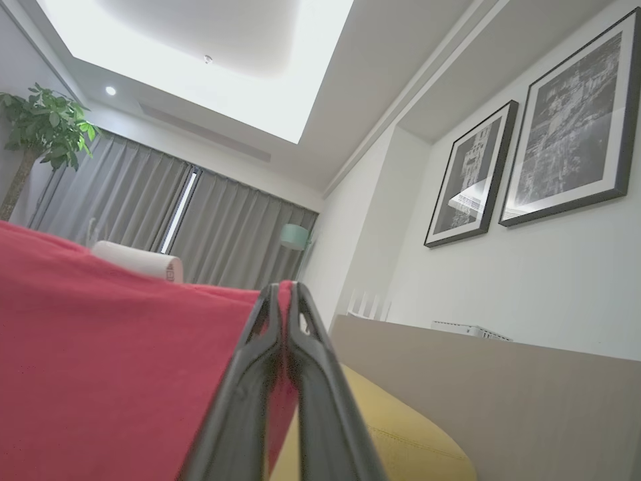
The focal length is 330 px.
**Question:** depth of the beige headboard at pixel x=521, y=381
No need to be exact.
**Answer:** ~0.6m

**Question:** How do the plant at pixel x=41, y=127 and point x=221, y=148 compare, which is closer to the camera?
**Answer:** The plant at pixel x=41, y=127

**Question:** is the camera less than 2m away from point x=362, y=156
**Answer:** No

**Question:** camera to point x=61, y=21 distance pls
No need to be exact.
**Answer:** ~2.5m

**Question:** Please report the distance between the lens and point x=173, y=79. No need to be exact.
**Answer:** ~3.0m

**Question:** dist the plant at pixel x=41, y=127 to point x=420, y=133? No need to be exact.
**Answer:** ~3.1m

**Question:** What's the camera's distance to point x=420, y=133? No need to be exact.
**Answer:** ~2.2m

